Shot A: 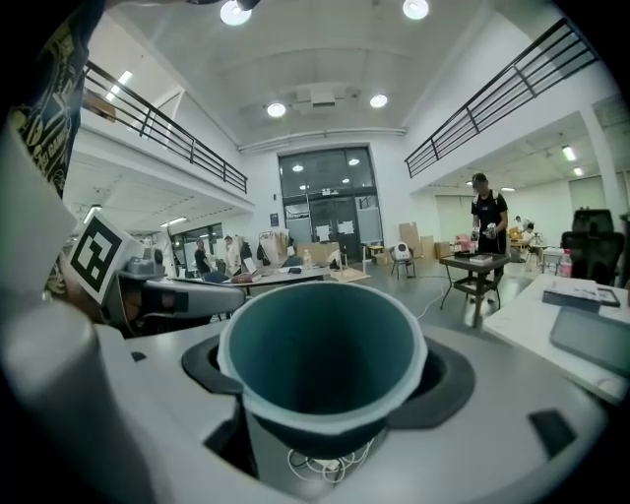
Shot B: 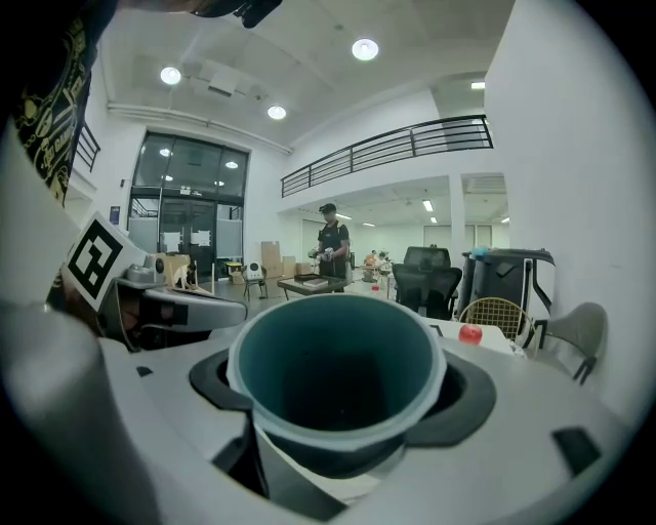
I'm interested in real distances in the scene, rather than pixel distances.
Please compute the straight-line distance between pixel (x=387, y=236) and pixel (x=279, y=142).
About 5.63 metres

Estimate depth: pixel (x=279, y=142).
About 4.65 metres

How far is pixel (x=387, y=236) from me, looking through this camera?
About 6.40 metres

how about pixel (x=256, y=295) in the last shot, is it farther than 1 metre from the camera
Yes

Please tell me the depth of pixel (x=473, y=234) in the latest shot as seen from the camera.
About 4.76 metres

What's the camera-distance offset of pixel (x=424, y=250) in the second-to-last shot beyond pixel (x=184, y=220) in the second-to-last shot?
About 0.89 metres

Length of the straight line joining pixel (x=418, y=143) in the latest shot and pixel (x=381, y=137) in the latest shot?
About 0.88 metres

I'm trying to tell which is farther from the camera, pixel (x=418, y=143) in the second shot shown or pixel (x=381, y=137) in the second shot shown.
Pixel (x=381, y=137) in the second shot shown

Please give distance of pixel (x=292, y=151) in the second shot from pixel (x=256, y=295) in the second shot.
About 5.19 metres

